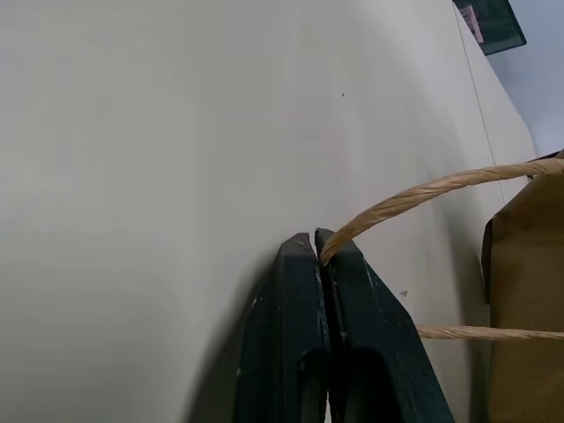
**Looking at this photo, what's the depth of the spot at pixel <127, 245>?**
0.072 m.

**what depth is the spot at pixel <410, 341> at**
0.062 m.

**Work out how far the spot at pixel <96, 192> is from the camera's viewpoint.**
0.071 m.

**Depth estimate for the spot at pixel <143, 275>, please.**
0.073 m.

